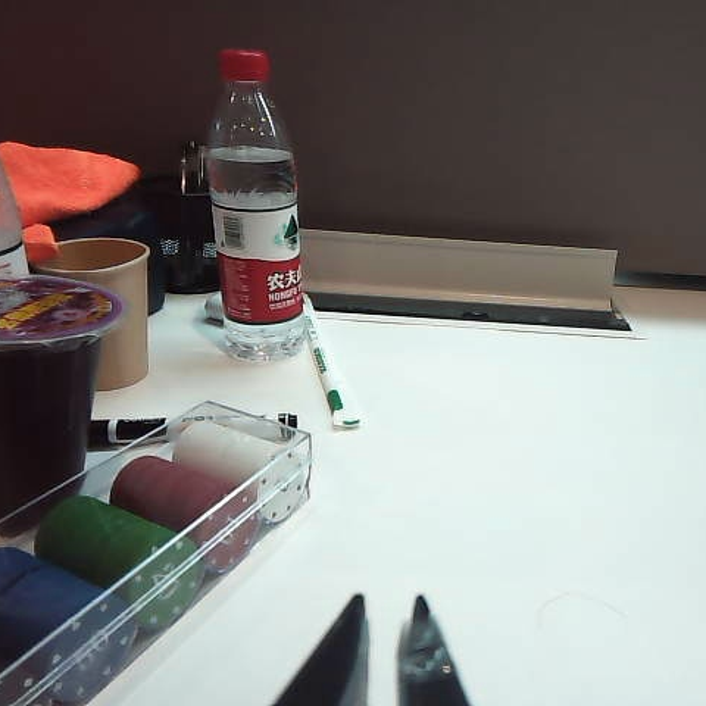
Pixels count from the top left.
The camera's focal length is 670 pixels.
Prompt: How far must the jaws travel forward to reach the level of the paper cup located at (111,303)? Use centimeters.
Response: Roughly 24.3cm.

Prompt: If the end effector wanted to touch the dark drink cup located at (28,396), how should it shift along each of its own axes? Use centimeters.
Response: Using the gripper's own axes, the move from the fingertips to the dark drink cup located at (28,396) is 18.6cm to the left, 8.6cm down and 19.3cm forward.

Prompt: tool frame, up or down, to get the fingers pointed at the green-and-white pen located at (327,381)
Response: In the tool frame, the vertical direction toward the green-and-white pen located at (327,381) is down.

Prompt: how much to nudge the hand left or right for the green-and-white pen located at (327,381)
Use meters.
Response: My estimate is 0.089m to the left.

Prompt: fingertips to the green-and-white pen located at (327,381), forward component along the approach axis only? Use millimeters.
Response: Estimated 365mm.

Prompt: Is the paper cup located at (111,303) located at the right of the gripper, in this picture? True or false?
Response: False.

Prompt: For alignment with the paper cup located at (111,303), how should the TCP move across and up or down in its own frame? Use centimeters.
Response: The sideways and vertical offset from the gripper's axis to the paper cup located at (111,303) is 16.5cm to the left and 6.2cm down.

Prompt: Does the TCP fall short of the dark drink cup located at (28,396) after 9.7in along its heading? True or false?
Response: False.

